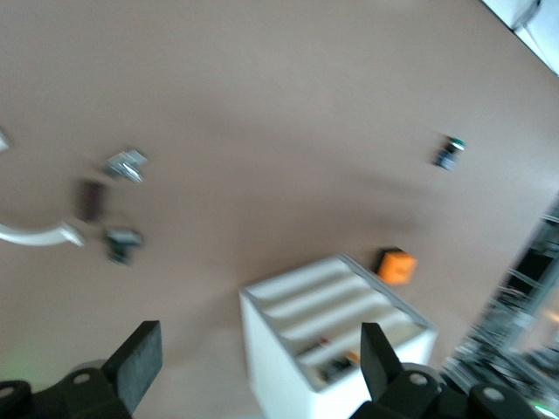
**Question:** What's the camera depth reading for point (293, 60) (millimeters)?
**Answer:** 588 mm.

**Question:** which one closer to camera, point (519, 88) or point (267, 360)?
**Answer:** Point (267, 360).

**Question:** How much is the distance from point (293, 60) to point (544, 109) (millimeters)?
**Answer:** 906 mm.

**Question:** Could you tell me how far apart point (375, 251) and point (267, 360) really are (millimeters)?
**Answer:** 420 mm.

